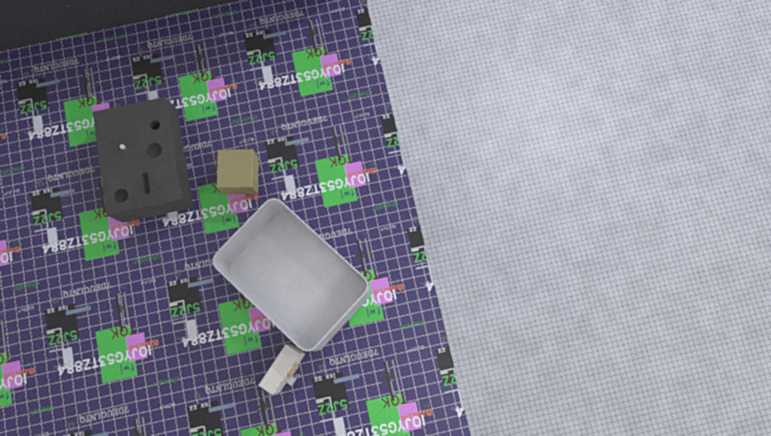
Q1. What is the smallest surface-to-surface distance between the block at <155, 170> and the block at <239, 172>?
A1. Around 56 millimeters

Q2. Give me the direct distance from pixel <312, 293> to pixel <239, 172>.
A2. Around 237 millimeters

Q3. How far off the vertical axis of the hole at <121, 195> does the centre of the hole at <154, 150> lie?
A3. Around 91 millimeters

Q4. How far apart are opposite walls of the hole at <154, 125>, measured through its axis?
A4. Around 17 millimeters

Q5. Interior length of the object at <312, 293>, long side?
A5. Around 210 millimeters

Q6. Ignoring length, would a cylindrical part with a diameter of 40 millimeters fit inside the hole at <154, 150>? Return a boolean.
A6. False

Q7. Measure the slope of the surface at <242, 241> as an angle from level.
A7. Around 90°

